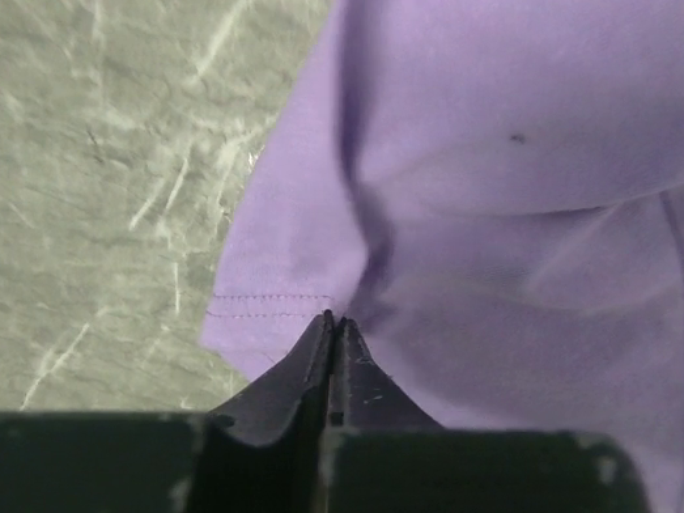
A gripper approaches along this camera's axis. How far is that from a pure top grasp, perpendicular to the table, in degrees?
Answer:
26 deg
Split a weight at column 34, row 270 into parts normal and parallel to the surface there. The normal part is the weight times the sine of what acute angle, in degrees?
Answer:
90 deg
